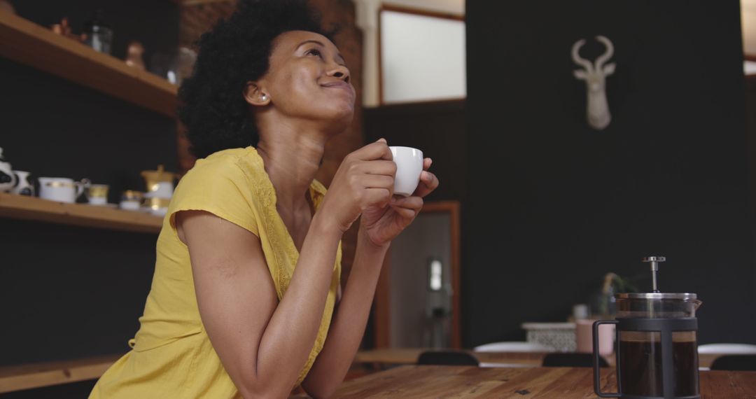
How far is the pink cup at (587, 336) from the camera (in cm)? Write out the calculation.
Edges: (575, 337), (614, 337)
Physical size ≈ 20.6 cm
Size in pixels = 614 - 575 = 39 px
Focal length ≈ 730 px
Depth = focal length × physical size / size in pixels = 730 × 20.6 / 39 = 385.6 cm
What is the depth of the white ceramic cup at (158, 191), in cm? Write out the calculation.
Edges: (148, 189), (173, 190)
Physical size ≈ 10.9 cm
Size in pixels = √((173 - 148)² + (190 - 189)²) = 25 px
Depth = focal length × physical size / size in pixels = 730 × 10.9 / 25 = 318.3 cm
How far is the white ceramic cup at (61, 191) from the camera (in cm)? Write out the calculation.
Edges: (38, 182), (90, 184)
Physical size ≈ 18.9 cm
Size in pixels = √((90 - 38)² + (184 - 182)²) = 52 px
Depth = focal length × physical size / size in pixels = 730 × 18.9 / 52 = 265.3 cm
